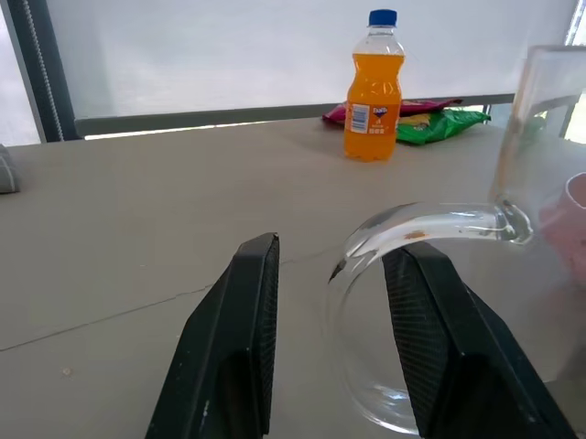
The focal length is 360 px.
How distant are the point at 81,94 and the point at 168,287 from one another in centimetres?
54.0

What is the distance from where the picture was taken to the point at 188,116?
0.670 meters

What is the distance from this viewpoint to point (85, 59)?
0.579 metres

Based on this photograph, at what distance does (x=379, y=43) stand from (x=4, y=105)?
575 millimetres

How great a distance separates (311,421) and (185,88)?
66.7cm

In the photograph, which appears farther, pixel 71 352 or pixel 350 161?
pixel 350 161

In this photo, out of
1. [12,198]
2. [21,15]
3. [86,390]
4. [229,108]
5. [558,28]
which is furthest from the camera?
[558,28]

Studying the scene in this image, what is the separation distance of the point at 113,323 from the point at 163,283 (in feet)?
0.116

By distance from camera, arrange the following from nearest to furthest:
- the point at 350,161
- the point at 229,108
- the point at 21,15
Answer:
the point at 350,161 → the point at 21,15 → the point at 229,108

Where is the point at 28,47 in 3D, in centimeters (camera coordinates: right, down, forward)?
(-40.5, -26.8, 54.5)

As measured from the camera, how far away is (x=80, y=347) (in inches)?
6.25

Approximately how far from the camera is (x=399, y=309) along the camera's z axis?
0.277 ft

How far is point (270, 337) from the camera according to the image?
2.87 inches

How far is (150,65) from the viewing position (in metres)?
0.625

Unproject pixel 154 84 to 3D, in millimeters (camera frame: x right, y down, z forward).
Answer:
(-248, -244, 637)

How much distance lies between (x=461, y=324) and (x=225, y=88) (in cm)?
71.2

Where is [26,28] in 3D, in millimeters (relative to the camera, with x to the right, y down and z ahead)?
(-404, -292, 539)

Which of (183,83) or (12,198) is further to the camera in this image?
(183,83)

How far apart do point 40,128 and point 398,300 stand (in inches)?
27.24

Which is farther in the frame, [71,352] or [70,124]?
[70,124]

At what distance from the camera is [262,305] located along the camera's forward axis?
67mm

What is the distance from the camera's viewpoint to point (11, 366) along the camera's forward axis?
0.149 metres

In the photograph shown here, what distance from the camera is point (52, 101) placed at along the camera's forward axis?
568 mm
